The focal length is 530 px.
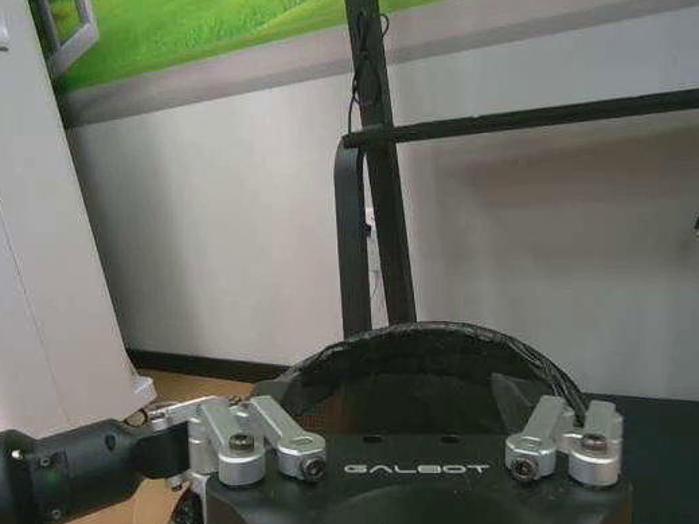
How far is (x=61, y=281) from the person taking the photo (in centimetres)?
103.4

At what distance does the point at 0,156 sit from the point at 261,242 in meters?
0.508

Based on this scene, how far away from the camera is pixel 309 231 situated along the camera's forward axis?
113.8 centimetres

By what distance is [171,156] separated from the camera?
126.0cm

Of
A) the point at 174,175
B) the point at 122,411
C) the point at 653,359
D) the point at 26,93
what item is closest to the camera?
the point at 653,359

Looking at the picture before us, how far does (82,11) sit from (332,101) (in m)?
0.689

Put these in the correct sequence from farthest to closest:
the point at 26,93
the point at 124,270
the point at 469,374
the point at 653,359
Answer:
1. the point at 124,270
2. the point at 26,93
3. the point at 653,359
4. the point at 469,374

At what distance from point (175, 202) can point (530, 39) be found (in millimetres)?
877

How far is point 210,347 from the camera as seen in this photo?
4.572 feet

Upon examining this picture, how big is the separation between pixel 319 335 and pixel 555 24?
776 millimetres

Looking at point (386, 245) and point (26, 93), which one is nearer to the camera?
point (386, 245)

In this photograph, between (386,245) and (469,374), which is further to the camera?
(386,245)

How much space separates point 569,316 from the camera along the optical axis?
0.925 metres

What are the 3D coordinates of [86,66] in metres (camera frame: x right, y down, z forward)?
(-0.634, -0.473, 1.299)

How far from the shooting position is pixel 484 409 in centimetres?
34.8

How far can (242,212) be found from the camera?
1.211 m

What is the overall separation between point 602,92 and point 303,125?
21.87 inches

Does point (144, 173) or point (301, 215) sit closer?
point (301, 215)

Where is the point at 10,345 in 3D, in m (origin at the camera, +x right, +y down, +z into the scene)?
(-0.598, 0.149, 0.947)

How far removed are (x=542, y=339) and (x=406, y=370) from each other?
677mm

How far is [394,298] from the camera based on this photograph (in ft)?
3.028

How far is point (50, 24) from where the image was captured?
51.77 inches

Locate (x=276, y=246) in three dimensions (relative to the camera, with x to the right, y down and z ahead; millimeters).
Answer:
(-163, -34, 1192)
